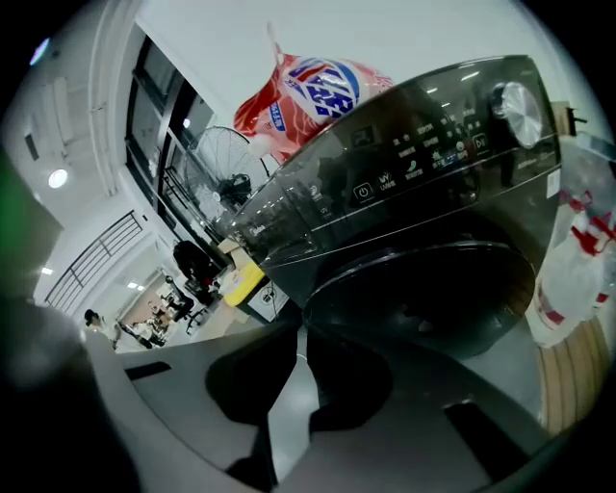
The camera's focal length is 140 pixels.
The additional distance from the camera to the surface at <261, 200>, beyond the surface at <318, 168>, is six centimetres.
The additional distance from the camera to the surface at <236, 323>, beyond the surface at <311, 150>, is one hundred forty-nine centimetres.
The additional distance from the camera to the surface at <239, 254>, beyond the surface at <346, 199>, is one hundred thirty-one centimetres.
